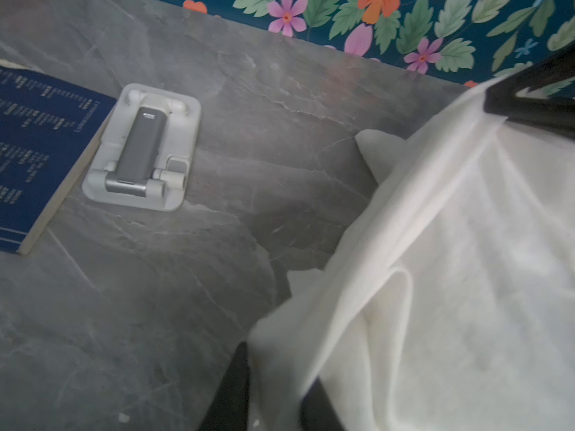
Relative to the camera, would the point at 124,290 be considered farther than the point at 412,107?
No

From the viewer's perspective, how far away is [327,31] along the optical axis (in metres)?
0.386

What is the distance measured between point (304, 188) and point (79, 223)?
0.174m

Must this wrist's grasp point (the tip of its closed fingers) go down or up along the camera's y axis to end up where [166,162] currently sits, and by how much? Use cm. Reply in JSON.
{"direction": "up", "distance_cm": 9.0}

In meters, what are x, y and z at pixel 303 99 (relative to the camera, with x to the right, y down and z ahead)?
(0.017, -0.128, 0.289)

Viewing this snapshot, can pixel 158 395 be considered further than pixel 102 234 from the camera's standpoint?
No

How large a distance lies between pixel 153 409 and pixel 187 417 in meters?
0.018

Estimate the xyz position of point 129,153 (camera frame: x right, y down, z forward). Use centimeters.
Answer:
(-11.0, -4.0, 16.0)

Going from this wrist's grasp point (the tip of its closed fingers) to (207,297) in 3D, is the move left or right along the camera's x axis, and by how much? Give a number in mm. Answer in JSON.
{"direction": "left", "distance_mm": 47}

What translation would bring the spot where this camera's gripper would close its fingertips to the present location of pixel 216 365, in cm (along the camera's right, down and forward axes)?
(-3.6, 3.3, 4.9)

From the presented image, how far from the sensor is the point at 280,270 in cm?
18.2

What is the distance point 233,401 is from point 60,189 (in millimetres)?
175

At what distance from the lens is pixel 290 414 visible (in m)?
0.071

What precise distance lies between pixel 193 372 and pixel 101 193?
121 mm

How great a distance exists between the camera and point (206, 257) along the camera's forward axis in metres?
0.169

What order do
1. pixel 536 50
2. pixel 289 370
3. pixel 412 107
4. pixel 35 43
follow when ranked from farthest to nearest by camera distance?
pixel 536 50 > pixel 412 107 > pixel 35 43 > pixel 289 370

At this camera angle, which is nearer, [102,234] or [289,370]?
[289,370]

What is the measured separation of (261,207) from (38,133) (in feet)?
0.549

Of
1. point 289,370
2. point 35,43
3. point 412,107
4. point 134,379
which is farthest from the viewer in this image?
point 412,107

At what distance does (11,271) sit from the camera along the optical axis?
12.9 centimetres

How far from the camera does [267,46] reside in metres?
0.319

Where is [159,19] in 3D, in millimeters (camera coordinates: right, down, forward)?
(-153, -219, 280)

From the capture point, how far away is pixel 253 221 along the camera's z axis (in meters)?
0.194

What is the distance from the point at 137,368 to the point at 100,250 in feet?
0.240

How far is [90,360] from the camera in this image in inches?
4.87

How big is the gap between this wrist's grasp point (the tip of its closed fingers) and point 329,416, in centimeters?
3.7

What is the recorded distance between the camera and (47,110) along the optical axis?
0.559 ft
